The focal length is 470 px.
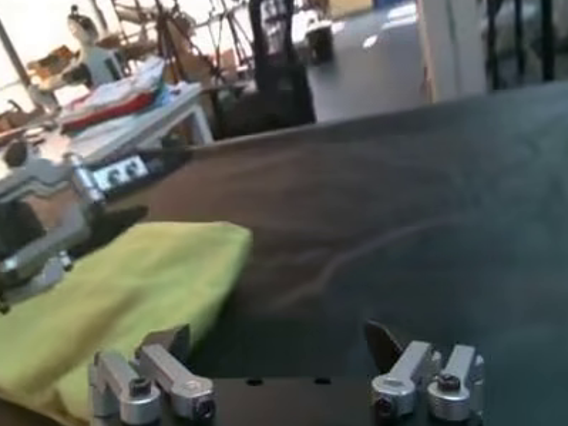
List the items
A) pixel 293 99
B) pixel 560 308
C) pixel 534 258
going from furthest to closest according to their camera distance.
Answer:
1. pixel 293 99
2. pixel 534 258
3. pixel 560 308

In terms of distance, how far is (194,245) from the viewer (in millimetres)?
399

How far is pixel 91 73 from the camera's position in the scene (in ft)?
9.481

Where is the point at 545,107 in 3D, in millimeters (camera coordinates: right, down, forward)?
(290, -117, 538)

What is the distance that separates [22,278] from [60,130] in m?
1.090

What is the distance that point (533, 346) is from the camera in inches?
10.17

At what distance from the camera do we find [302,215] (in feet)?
1.506

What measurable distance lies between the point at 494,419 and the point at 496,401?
11mm

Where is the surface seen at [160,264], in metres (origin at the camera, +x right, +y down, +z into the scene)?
(-0.106, 0.044, 0.392)

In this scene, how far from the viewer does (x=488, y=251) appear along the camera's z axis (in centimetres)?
33.9

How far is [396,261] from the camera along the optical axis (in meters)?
0.356

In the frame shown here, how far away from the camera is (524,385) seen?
0.238m

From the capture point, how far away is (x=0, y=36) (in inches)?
150.76

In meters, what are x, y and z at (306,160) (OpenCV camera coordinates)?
(0.027, -0.064, 0.582)

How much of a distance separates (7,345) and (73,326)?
6.7 cm

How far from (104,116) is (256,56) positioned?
3.011 ft

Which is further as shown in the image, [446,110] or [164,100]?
[164,100]

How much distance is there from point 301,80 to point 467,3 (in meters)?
1.106

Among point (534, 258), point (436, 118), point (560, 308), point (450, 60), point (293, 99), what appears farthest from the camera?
point (293, 99)

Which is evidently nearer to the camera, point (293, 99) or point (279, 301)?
point (279, 301)

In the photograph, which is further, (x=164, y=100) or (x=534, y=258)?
(x=164, y=100)

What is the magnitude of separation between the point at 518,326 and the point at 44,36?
4952 millimetres

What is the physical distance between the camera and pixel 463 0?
110.9cm
